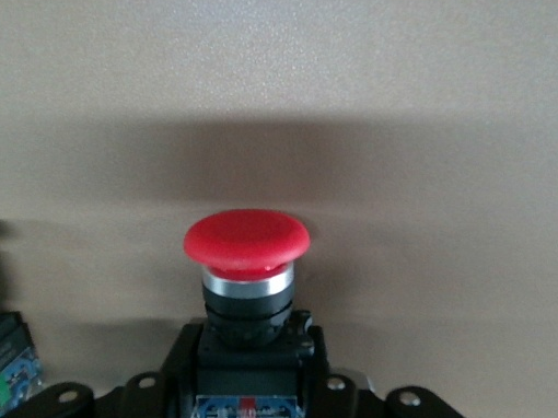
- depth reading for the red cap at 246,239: 5.1 inches
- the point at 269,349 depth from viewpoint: 5.3 inches
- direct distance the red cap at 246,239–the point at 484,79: 3.7 inches
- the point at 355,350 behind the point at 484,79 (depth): 1.0 inches
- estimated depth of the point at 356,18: 5.2 inches
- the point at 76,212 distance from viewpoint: 6.0 inches
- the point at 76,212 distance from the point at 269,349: 3.3 inches
